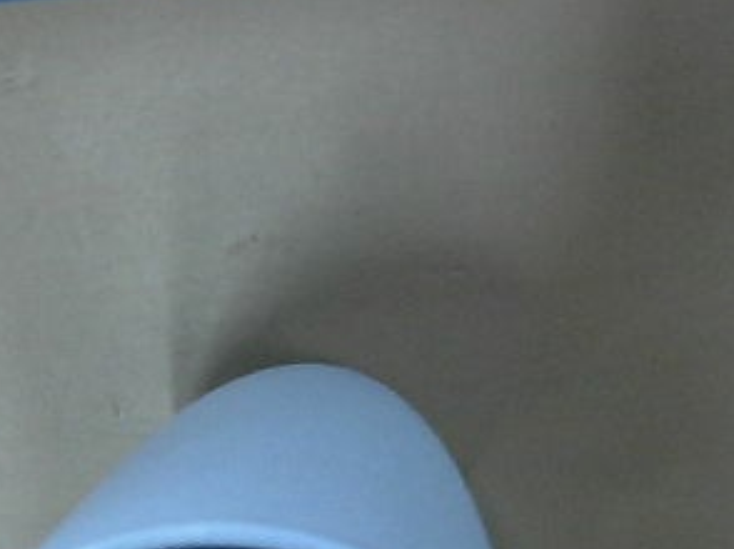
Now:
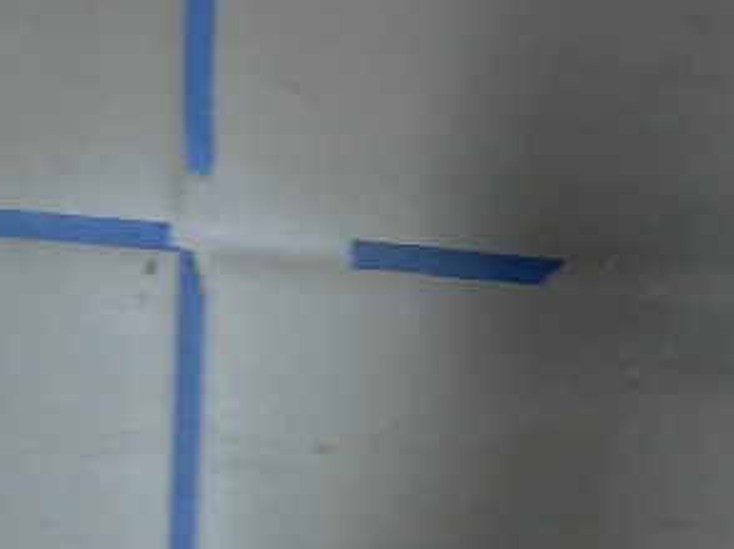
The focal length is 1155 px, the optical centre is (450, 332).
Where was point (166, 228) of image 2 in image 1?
out of view
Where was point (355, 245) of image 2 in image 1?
out of view
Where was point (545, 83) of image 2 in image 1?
out of view
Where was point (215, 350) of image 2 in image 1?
out of view
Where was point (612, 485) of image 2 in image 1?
out of view
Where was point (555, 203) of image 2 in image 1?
out of view
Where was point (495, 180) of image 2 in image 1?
out of view
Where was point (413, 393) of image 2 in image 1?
out of view
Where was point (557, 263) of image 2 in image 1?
out of view
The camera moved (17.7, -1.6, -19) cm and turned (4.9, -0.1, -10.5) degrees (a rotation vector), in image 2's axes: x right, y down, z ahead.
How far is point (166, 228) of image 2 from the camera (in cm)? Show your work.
In image 1: out of view, so can't triangulate
Depth by eye ≈ 41.0 cm
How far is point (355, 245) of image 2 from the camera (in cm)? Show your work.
In image 1: out of view, so can't triangulate
Depth by eye ≈ 40.9 cm
